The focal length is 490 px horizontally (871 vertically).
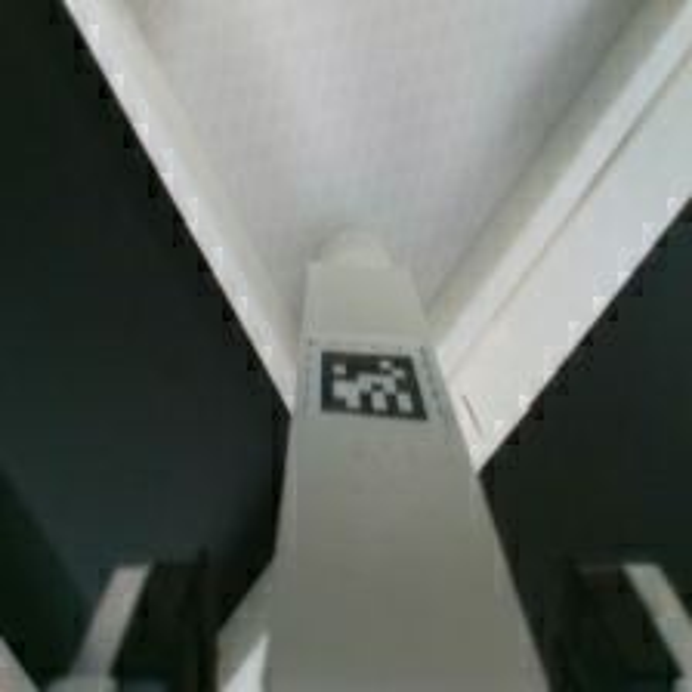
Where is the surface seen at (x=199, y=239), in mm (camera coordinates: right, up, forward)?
(-48, 18, 155)

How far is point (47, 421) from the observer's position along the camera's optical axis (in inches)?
7.59

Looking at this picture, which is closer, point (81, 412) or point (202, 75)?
point (202, 75)

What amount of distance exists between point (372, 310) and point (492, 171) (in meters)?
0.07

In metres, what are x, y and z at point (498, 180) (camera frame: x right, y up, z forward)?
(0.055, 0.033, 0.180)

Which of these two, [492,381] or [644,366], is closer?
[492,381]

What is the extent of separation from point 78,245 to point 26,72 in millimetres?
37

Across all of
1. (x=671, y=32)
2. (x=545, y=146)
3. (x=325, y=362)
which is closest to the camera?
(x=325, y=362)

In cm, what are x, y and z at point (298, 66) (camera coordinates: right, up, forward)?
(-1.9, 5.4, 17.2)

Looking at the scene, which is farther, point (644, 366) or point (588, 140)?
point (644, 366)

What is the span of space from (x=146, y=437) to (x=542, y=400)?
0.517 feet

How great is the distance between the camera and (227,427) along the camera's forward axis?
0.640 feet

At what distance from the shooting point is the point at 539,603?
21.0 cm

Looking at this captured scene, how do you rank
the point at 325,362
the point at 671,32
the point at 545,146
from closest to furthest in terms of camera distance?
the point at 325,362 → the point at 671,32 → the point at 545,146

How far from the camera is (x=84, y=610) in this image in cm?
20.7

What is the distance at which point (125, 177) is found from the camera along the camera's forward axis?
0.585 feet

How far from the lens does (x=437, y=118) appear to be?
176mm

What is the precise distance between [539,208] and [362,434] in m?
0.10

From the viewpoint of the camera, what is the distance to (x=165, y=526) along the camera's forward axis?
0.20m

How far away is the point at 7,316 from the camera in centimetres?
18.6

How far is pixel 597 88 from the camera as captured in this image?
167 mm

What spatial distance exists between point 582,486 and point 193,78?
0.18m

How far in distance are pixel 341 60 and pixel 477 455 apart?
0.298 ft
